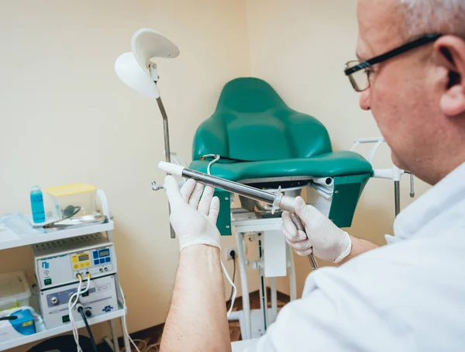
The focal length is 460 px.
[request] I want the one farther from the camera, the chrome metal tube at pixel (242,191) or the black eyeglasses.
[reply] chrome metal tube
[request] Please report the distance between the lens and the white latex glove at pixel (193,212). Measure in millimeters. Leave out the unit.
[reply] 867
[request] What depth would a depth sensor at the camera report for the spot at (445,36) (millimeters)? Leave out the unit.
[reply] 556
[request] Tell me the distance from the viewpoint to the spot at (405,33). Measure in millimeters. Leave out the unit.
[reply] 589
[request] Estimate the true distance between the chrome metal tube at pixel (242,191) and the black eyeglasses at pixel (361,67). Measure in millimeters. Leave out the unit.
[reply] 319
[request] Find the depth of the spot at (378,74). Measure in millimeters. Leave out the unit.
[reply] 629
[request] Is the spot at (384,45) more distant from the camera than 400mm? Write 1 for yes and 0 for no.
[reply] 1
